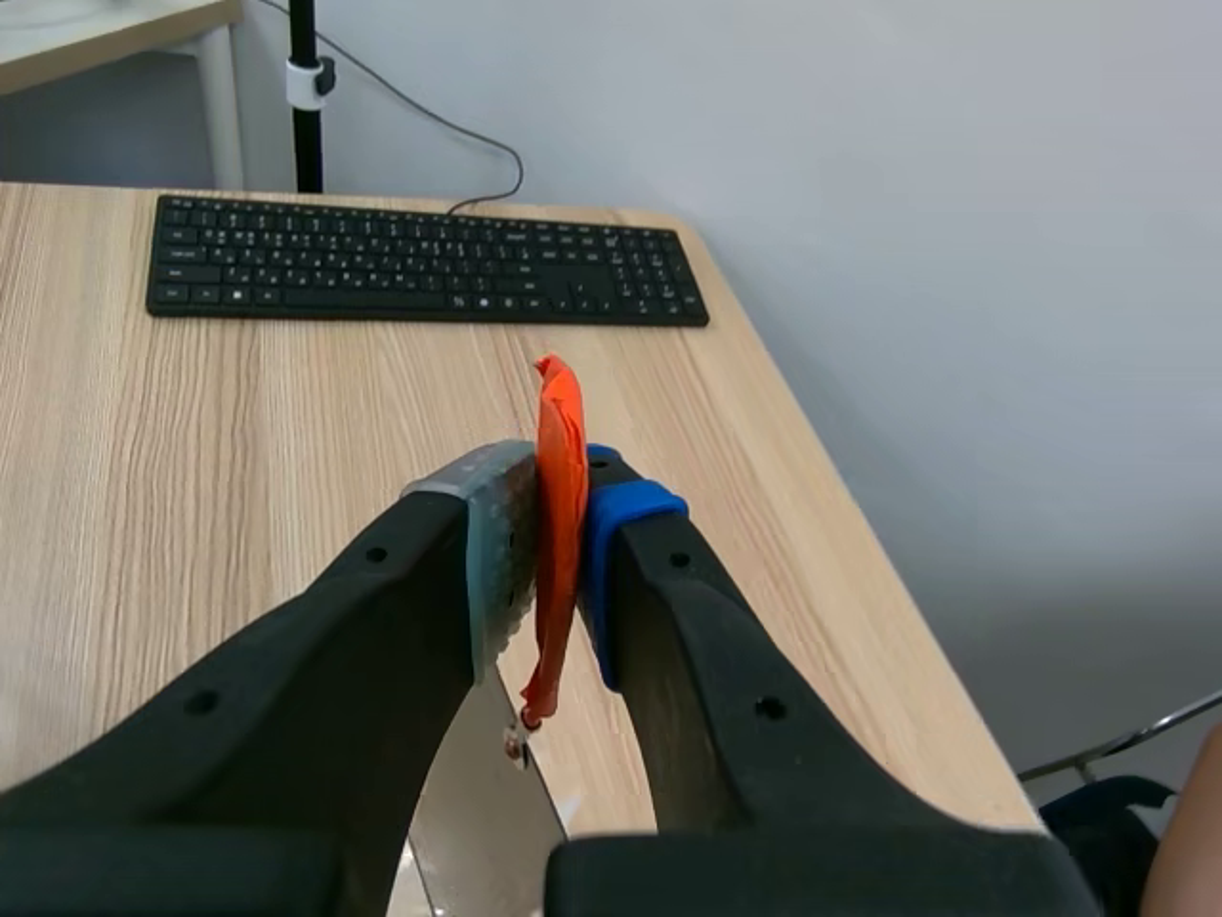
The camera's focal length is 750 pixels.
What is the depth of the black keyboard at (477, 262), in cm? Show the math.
Physical size: about 40.8 cm
Edge pixels: (154, 255), (688, 267)
Apparent size = sqrt((688 - 154)^2 + (267 - 255)^2) = 534 px
Distance from the camera = focal length * physical size / apparent size = 750 * 40.8 / 534 = 57.3 cm
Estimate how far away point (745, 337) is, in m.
0.64
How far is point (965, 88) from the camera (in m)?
0.57
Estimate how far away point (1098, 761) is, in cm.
81.0
